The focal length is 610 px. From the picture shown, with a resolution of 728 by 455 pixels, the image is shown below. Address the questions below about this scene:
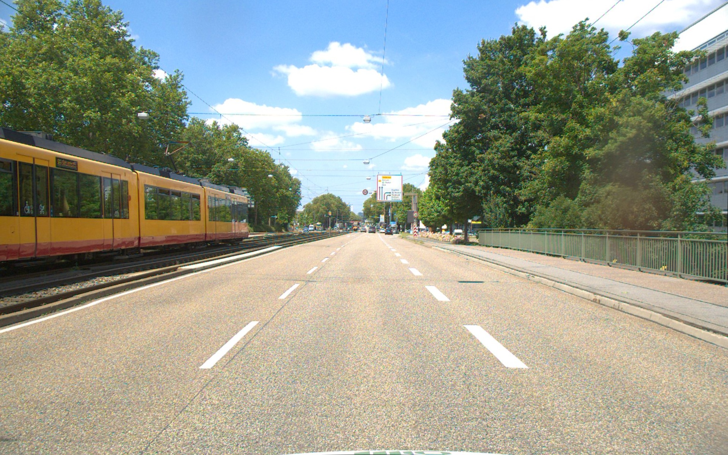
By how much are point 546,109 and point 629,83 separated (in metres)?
5.07

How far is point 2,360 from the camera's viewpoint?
669cm

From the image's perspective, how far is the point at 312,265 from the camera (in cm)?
2215

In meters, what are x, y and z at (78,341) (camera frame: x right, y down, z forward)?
(-3.74, 1.43, 7.85)

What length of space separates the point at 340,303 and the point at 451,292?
3233mm

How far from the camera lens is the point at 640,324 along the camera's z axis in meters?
9.81

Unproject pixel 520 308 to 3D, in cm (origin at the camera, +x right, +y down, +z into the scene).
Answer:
(279, 150, 1134)

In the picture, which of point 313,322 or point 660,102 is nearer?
point 313,322

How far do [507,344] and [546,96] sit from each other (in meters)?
32.4

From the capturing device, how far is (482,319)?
33.2 feet

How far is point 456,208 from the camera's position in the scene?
59.4 metres

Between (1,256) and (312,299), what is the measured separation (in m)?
7.90

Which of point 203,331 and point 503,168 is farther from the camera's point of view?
point 503,168

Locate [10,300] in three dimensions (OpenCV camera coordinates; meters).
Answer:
(-7.50, 1.53, 12.77)

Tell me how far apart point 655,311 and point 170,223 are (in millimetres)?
21934

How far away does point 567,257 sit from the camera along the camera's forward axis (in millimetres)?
25980

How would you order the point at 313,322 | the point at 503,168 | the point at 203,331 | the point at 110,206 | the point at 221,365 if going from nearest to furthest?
the point at 221,365, the point at 203,331, the point at 313,322, the point at 110,206, the point at 503,168

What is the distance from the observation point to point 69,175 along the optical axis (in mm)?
17874

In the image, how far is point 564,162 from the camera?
35.9 meters

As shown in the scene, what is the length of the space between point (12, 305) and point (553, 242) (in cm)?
2165

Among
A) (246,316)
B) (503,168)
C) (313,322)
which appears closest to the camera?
(313,322)

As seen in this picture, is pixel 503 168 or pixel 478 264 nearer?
pixel 478 264

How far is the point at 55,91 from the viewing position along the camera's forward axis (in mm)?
41801
